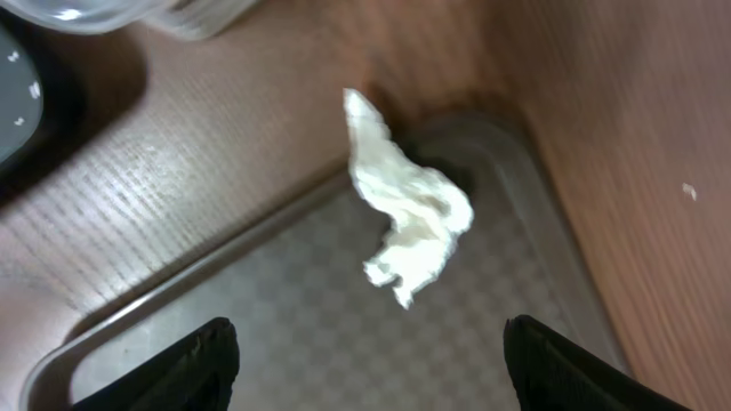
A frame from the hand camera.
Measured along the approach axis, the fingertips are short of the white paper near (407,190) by 9.0 centimetres.
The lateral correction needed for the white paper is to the right.
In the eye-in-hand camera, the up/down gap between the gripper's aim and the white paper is 0.2 centimetres up.
